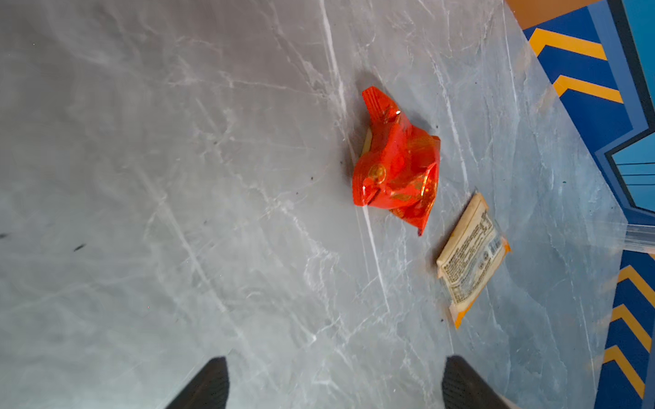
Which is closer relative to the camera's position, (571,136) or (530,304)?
(530,304)

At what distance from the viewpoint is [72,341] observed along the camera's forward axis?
142 millimetres

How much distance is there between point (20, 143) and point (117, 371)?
0.103m

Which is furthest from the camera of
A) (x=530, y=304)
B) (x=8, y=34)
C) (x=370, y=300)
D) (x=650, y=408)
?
(x=650, y=408)

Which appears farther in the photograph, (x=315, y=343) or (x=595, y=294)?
(x=595, y=294)

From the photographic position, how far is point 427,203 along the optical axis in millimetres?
217

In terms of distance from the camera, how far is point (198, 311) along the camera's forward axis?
16.9 centimetres

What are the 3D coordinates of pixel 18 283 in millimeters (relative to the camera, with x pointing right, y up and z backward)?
(-127, -30, -131)

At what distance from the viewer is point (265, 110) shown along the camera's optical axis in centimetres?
18.2

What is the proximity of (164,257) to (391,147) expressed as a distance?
0.465 feet

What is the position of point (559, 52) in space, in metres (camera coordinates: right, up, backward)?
(0.288, 0.176, -0.368)

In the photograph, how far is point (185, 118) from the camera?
0.524ft

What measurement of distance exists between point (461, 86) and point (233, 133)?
22.0 centimetres

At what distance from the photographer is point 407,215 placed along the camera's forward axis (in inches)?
8.78

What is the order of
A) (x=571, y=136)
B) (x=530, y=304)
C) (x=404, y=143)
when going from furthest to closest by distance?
(x=571, y=136) > (x=530, y=304) > (x=404, y=143)

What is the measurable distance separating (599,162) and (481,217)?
40.7 centimetres

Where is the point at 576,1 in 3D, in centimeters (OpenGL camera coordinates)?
(26.0, 19.9, -30.9)

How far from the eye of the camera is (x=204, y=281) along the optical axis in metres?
0.170

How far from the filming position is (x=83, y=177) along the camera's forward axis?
14.0 cm

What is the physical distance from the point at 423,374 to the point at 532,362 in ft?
0.750

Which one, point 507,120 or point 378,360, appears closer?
point 378,360

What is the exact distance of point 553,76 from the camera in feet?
1.317

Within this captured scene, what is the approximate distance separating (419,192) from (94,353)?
196 millimetres
